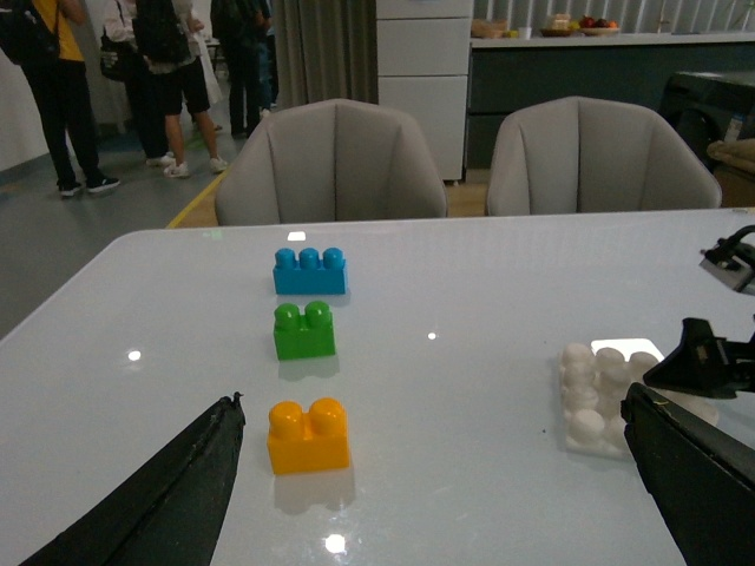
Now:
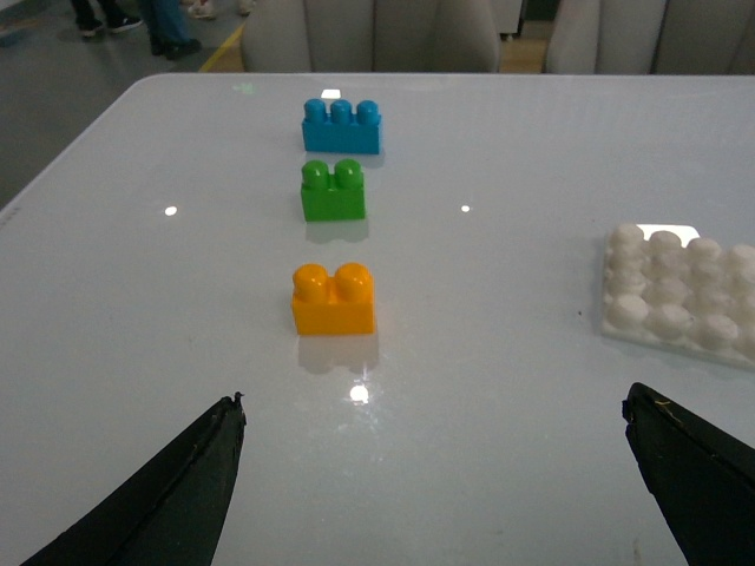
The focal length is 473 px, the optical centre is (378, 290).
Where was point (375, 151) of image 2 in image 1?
[342, 291]
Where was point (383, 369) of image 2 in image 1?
[361, 504]
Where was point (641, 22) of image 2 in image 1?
[561, 172]
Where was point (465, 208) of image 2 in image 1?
[428, 338]
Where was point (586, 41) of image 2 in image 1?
[519, 188]
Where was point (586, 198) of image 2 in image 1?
[536, 322]
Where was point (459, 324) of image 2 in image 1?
[431, 451]
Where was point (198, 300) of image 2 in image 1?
hidden
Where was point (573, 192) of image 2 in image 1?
[524, 318]
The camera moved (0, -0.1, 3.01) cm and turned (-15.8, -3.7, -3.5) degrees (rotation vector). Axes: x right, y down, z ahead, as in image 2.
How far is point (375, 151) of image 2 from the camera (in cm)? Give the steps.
In image 1: (342, 291)
Lens distortion: small
With the camera's turn undone = (342, 291) rotated by (15.8, 3.7, 3.5) degrees = (376, 156)
Shift in y = 156 - 151 = 5 px, too small to triangulate
Estimated depth ≈ 58.5 cm
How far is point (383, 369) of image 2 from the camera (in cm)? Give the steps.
In image 1: (361, 504)
Lens distortion: small
With the camera's turn undone = (361, 504) rotated by (15.8, 3.7, 3.5) degrees = (384, 361)
Shift in y = 361 - 369 = -8 px, too small to triangulate
Estimated depth ≈ 36.6 cm
